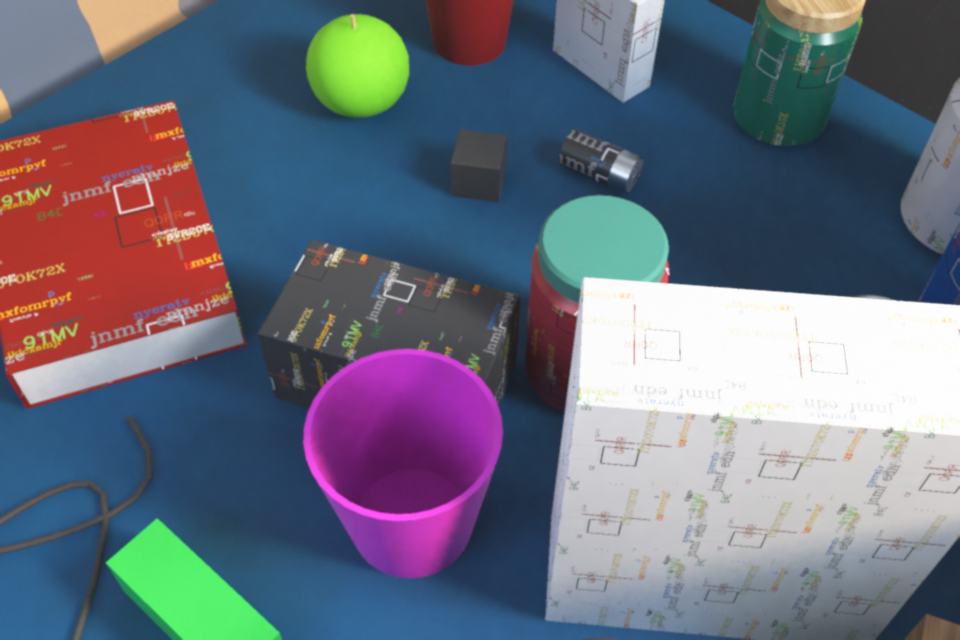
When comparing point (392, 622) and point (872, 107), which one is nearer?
point (392, 622)

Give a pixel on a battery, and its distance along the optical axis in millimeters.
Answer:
(601, 161), 709 millimeters

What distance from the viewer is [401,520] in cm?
47.7

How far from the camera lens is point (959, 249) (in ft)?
1.79

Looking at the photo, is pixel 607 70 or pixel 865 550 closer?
pixel 865 550

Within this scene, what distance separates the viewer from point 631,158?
0.71m

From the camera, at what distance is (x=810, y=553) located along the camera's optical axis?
461mm

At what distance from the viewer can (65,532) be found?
57.0 centimetres

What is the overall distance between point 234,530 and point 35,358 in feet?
0.48

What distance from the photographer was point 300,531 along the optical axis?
0.58 m

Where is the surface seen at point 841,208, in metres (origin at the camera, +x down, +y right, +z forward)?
(-0.073, 0.237, 0.716)

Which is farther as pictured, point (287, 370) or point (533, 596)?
point (287, 370)

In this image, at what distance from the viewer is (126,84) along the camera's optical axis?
30.86 inches

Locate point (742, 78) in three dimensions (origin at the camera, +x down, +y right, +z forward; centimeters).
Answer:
(-16.3, 17.7, 73.7)

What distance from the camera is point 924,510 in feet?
1.39

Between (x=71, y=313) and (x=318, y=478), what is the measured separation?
0.710 feet

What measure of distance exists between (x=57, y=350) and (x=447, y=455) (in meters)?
0.22

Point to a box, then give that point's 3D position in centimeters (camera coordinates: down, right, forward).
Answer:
(381, 315), at (-0.2, -5.2, 58.1)

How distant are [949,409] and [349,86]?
1.505ft
